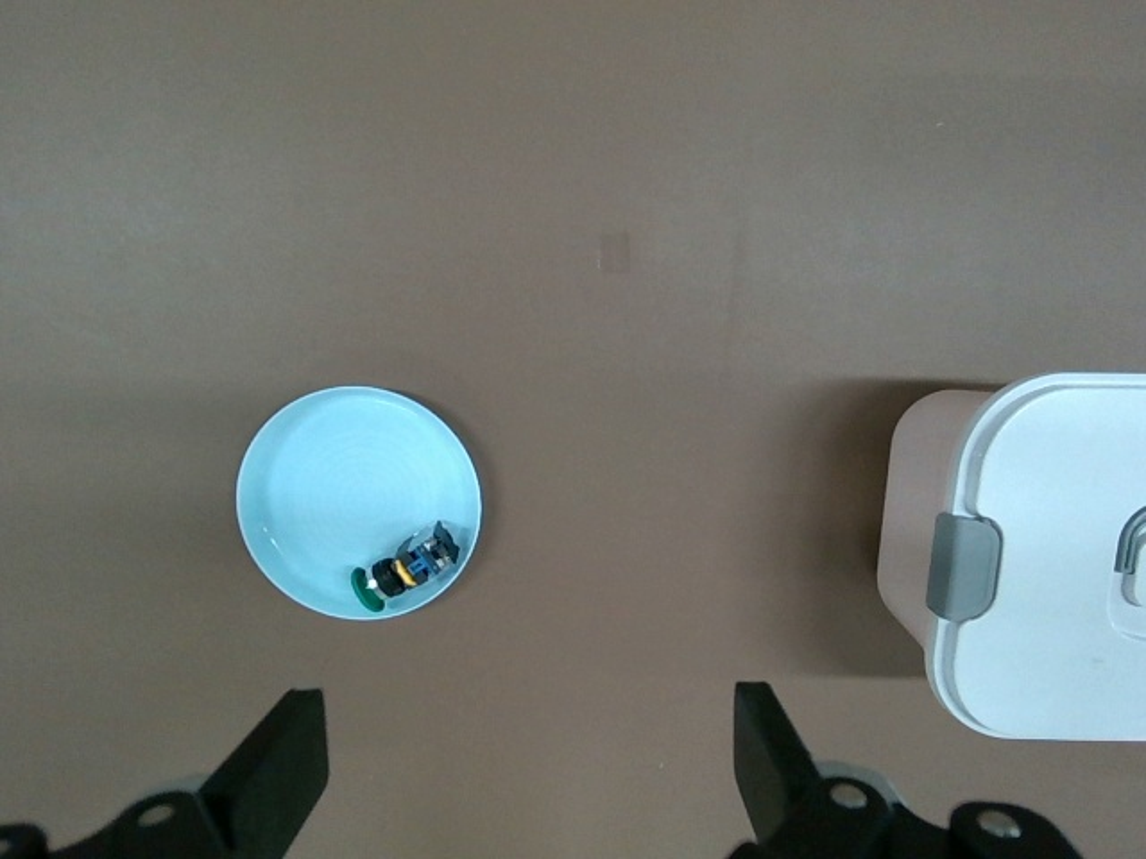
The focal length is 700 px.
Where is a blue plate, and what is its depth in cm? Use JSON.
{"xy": [355, 466], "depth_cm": 53.8}
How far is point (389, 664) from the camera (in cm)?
56.8
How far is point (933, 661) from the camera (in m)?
0.431
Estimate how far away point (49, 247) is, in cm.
50.2
